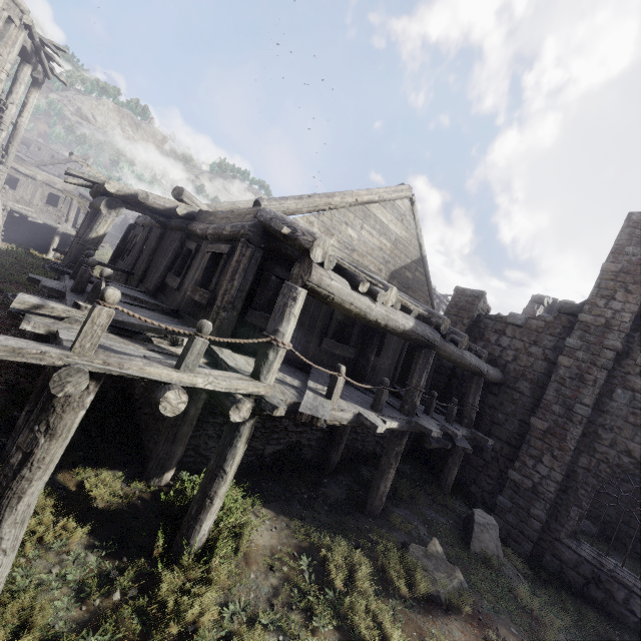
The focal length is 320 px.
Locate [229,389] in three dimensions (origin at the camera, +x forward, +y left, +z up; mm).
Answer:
(4441, 1256, -951)

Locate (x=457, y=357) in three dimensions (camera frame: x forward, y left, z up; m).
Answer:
(9.41, -4.02, -1.07)

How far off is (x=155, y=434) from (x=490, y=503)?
1148 centimetres

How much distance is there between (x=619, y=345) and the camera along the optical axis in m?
10.2

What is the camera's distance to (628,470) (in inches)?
379

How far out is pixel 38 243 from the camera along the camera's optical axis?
24.1 meters

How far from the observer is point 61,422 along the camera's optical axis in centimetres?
344

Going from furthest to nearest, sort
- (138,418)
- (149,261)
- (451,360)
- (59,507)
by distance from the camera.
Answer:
(149,261), (451,360), (138,418), (59,507)

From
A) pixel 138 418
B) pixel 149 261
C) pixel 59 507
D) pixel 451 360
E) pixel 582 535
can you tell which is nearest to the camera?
pixel 59 507

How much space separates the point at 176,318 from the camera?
780cm

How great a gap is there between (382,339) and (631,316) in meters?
8.00

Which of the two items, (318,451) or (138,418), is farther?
(318,451)

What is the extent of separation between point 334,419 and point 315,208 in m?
5.06

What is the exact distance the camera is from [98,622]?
3.80 m

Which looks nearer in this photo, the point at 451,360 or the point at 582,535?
the point at 451,360

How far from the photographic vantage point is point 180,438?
6.41m

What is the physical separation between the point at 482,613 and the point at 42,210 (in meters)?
32.6

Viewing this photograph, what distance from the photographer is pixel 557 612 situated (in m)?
7.29

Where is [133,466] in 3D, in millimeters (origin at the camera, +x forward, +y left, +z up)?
(6508, 3793, -2959)

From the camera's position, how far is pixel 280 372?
22.7 feet

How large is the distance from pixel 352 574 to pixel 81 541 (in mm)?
4467

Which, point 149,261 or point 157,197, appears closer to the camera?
point 157,197

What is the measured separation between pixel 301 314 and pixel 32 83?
20.3 metres
